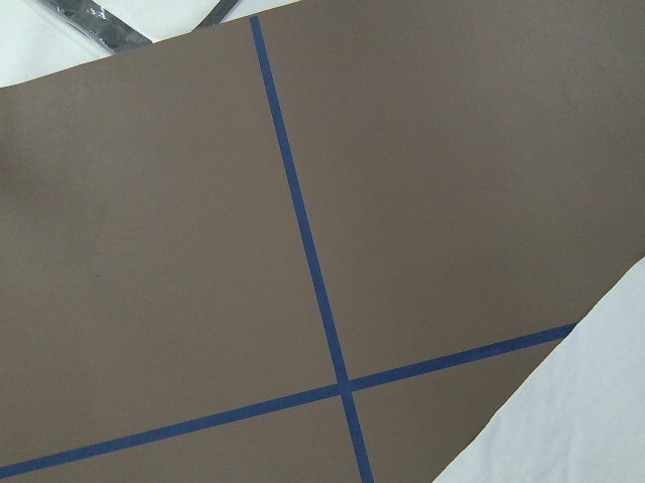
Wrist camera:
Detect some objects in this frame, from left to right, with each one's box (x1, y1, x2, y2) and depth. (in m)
- white paper sheet: [0, 0, 296, 88]; 0.646 m
- gray tape strip: [37, 0, 152, 53]; 0.646 m
- white paper sheet: [434, 259, 645, 483]; 0.392 m

